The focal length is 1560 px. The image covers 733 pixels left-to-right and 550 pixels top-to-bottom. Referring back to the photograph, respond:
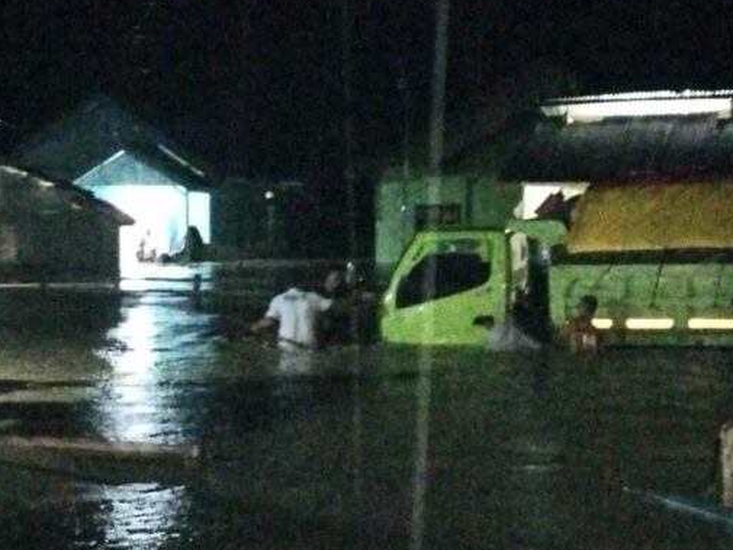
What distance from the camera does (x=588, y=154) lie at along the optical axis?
118ft

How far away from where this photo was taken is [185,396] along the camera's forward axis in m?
16.9

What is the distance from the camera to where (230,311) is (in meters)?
30.3

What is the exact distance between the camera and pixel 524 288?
2236cm

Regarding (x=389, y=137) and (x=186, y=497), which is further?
(x=389, y=137)

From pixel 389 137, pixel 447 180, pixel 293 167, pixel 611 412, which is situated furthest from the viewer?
pixel 293 167

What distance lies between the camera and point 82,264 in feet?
165

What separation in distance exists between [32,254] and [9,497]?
39145mm

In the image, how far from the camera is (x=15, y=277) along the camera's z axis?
151ft

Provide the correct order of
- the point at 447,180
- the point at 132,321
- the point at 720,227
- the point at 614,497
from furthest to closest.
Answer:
the point at 447,180 → the point at 132,321 → the point at 720,227 → the point at 614,497

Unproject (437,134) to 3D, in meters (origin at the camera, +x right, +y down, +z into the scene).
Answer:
(2.21, -4.37, 48.31)

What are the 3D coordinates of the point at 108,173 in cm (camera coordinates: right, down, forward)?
(-983, -387, 5943)

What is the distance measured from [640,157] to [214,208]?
30.8m

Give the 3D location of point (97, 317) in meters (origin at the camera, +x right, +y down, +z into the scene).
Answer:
(-5.12, 0.80, 29.80)

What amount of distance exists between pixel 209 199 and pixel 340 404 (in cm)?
4719

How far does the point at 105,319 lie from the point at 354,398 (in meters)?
13.4

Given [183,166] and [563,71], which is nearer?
[563,71]

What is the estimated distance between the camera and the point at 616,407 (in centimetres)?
1555

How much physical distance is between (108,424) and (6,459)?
2.00m

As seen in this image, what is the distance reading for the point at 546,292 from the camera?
76.1 ft

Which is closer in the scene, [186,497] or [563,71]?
[186,497]

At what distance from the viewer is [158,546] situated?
977cm

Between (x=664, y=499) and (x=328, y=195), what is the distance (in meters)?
59.2
